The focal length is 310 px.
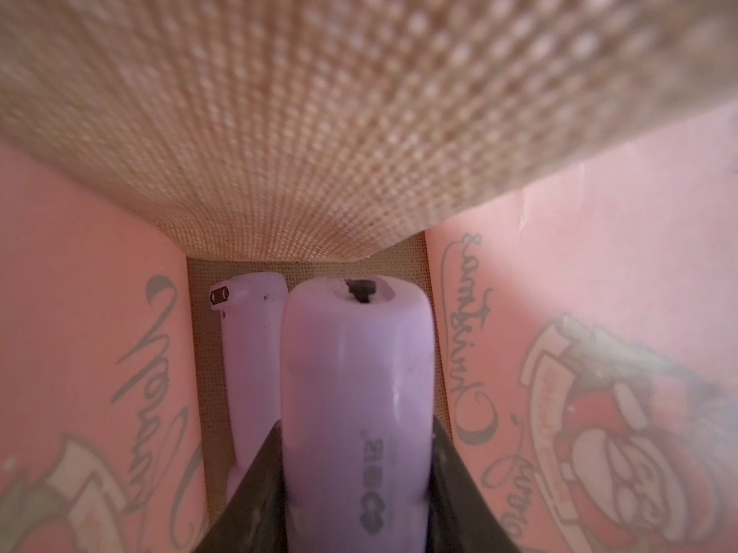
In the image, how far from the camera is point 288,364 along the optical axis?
74mm

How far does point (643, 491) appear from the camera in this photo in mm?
129

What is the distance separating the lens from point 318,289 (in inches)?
2.93

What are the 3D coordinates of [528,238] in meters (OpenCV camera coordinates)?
(0.077, -0.018, 0.156)

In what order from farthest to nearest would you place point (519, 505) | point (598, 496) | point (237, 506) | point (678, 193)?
point (519, 505), point (598, 496), point (678, 193), point (237, 506)

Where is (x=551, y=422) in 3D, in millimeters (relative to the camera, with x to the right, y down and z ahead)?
(88, 66, 158)

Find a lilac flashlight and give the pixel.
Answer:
(358, 363)

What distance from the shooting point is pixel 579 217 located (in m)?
0.134

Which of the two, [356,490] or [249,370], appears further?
[249,370]

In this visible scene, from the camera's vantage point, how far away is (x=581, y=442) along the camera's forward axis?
147mm

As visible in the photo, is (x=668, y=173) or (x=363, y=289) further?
(x=668, y=173)

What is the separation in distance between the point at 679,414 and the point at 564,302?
0.163 feet

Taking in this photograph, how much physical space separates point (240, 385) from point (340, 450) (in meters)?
0.099

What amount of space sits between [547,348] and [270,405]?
13.7cm

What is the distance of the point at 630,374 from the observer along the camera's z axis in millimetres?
129

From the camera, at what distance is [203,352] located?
15.9 cm

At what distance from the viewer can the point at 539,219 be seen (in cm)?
14.8

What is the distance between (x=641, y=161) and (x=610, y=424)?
0.098m
